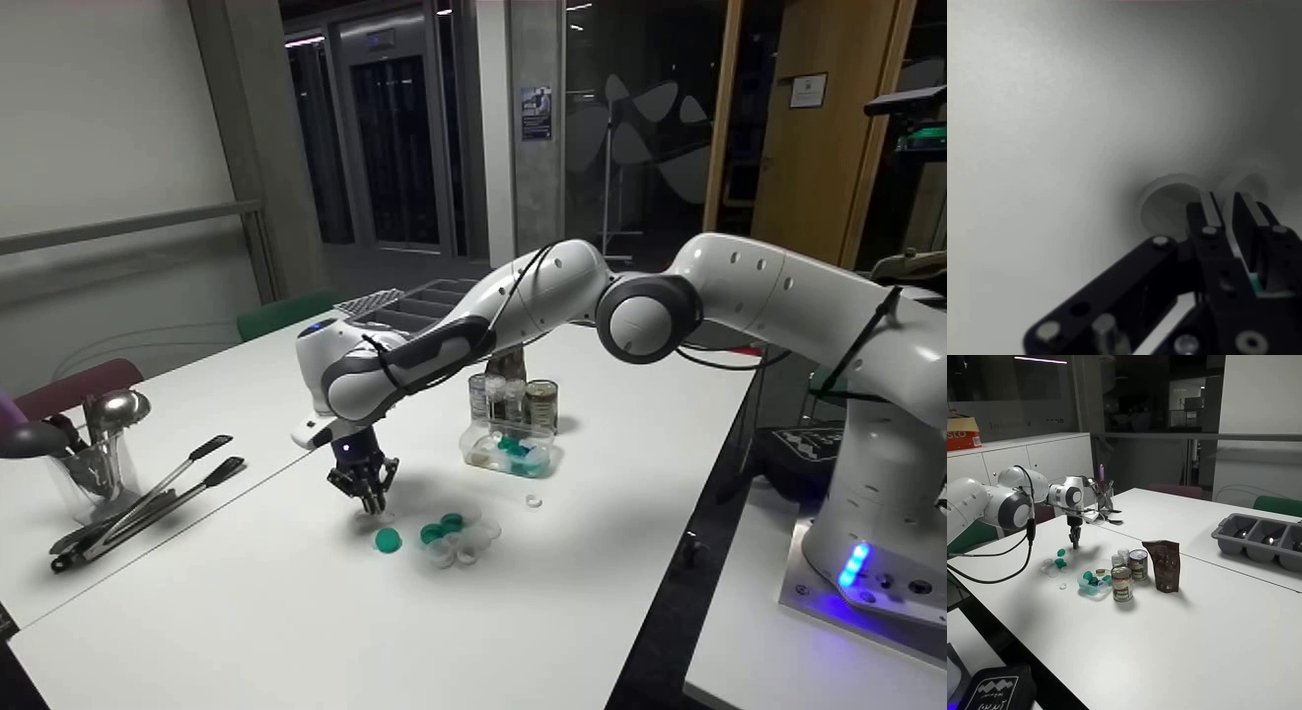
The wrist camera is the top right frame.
Of the two, the point at (1019, 139) and the point at (1289, 220), which one is farther back?
I think the point at (1289, 220).
The point at (1002, 315) vs the point at (1145, 119): is the first one farther from the camera?
Yes.
Report the depth value at the point at (1107, 85).
Close to 15 cm.
Estimate depth: the point at (976, 211).
18 cm.
How far is the point at (1279, 63) from me, looking through this camera?
Looks like 15 cm.
Could you work out the distance between the point at (1002, 315) and the point at (1019, 139)?
About 11 cm, straight-line.
